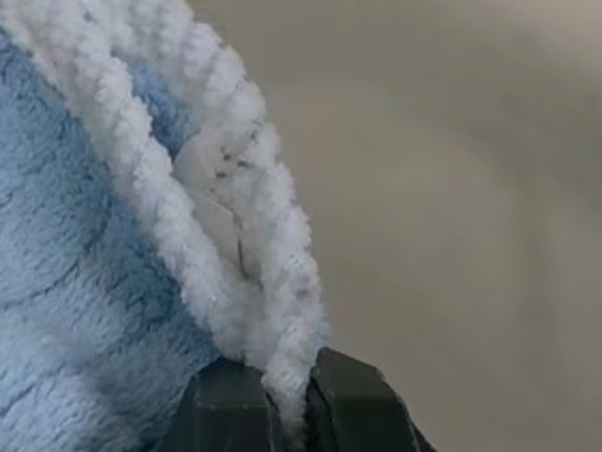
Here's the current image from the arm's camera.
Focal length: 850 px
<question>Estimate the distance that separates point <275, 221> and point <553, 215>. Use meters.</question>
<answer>0.154 m</answer>
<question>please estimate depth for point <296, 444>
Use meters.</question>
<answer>0.078 m</answer>
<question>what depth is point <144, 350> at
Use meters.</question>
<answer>0.095 m</answer>
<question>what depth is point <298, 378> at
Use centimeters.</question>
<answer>8.2 cm</answer>
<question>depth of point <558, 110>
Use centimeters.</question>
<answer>26.7 cm</answer>
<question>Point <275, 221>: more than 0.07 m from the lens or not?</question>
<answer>yep</answer>
